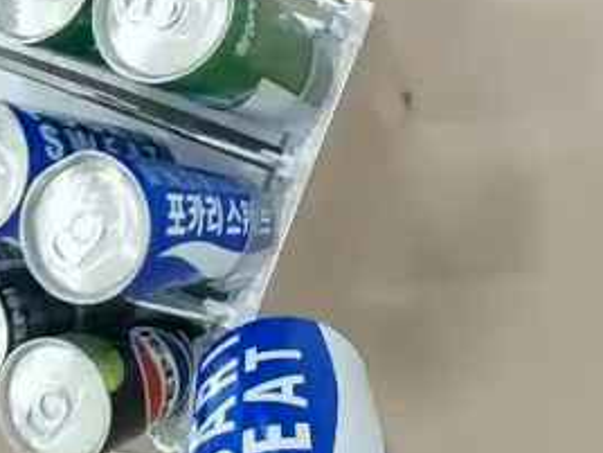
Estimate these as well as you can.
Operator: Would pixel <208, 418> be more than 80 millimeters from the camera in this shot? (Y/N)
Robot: Y
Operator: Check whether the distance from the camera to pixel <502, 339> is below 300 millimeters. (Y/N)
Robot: N
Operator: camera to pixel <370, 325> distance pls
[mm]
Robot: approx. 389 millimeters
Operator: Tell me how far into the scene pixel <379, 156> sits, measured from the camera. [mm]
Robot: approx. 388 millimeters
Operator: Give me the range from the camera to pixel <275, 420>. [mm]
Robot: approx. 156 millimeters
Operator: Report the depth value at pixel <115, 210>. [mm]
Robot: approx. 269 millimeters
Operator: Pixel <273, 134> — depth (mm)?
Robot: approx. 390 millimeters
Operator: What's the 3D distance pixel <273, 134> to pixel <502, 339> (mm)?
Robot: approx. 147 millimeters
